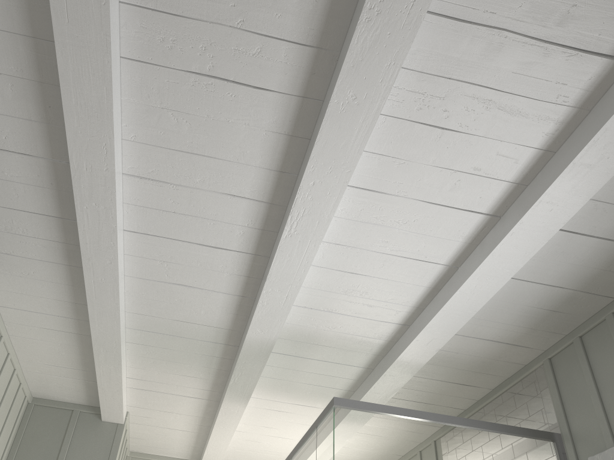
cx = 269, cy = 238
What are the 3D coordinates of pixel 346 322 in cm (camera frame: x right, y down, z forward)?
(42, 46, 288)

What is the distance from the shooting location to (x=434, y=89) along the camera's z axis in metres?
1.72

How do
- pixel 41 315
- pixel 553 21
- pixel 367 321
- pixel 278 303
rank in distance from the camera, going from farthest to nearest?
pixel 41 315
pixel 367 321
pixel 278 303
pixel 553 21

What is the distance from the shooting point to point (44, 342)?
3.36 metres

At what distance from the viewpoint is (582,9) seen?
1491 mm

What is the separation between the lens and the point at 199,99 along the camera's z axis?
1824 mm

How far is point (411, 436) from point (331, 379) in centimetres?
90

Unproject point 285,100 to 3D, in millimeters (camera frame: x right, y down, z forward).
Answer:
(52, -467, 1799)

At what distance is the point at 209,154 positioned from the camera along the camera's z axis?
6.62 ft

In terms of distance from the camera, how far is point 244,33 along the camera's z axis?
162cm

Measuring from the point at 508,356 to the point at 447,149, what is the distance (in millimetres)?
1668

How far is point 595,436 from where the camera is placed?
2501 millimetres

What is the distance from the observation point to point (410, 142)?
189 centimetres

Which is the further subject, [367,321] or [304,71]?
[367,321]

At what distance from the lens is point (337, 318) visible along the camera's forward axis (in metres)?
2.86

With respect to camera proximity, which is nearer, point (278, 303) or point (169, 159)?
point (169, 159)

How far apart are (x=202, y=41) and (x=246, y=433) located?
3.51m

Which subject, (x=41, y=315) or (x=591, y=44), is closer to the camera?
(x=591, y=44)

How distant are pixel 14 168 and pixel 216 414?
2560mm

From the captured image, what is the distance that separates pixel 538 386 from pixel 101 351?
8.30 feet

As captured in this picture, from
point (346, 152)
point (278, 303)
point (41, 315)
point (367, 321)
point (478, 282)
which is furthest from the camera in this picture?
point (41, 315)

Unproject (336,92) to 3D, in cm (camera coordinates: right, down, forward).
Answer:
(21, -45, 165)

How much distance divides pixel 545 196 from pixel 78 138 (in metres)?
1.69
